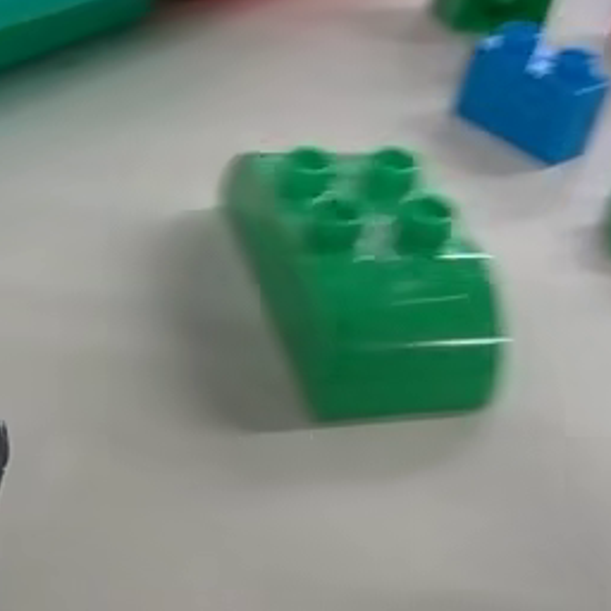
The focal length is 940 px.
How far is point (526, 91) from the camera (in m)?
0.223
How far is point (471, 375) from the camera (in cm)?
14.9
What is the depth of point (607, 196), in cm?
21.8
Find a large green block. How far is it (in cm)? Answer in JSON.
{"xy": [363, 280], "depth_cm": 14.7}
